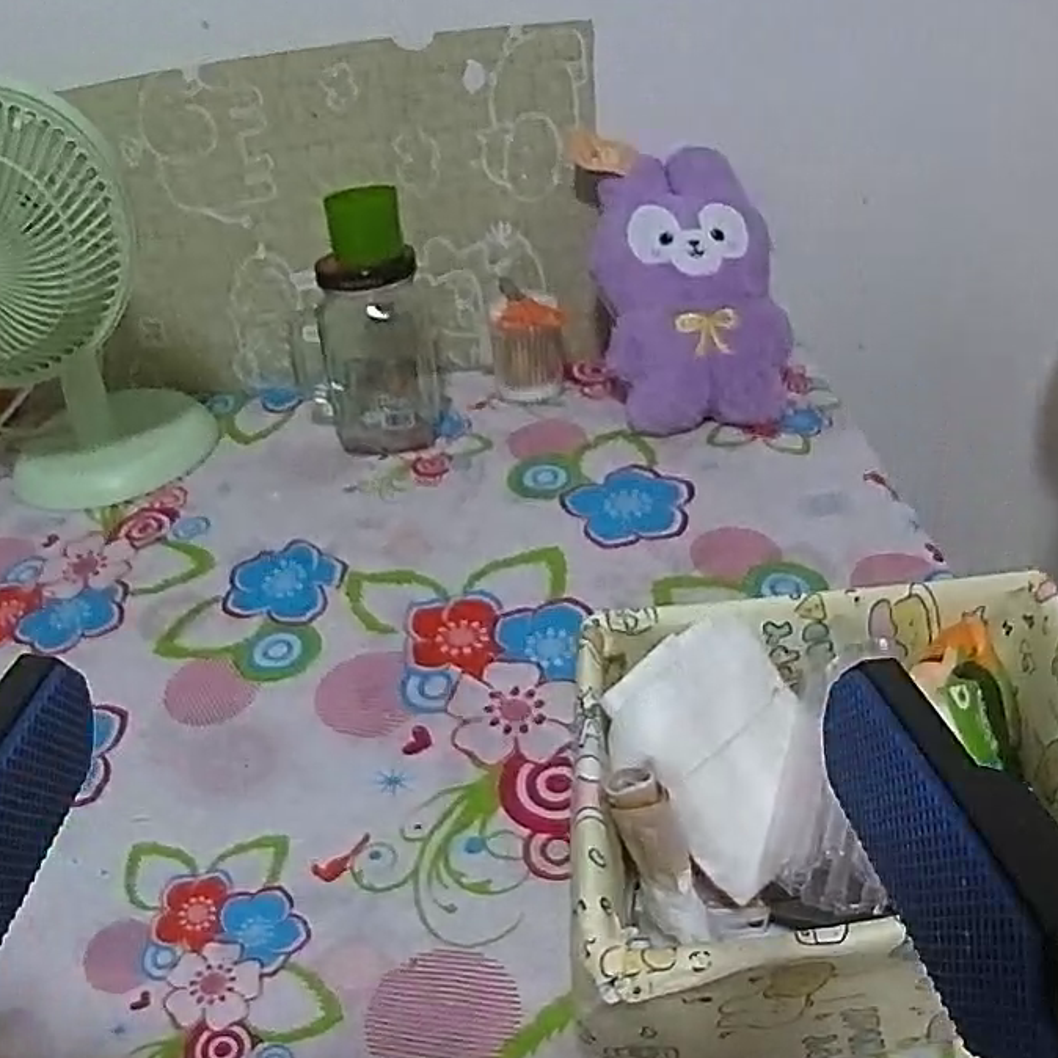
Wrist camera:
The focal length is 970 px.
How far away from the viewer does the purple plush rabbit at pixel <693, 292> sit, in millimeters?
671 mm

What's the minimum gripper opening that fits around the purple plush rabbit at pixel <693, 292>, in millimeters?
119 mm

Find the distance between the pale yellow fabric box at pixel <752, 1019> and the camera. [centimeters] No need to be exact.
24 cm

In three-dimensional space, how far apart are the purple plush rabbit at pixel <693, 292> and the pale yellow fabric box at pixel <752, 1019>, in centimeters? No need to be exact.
51 cm

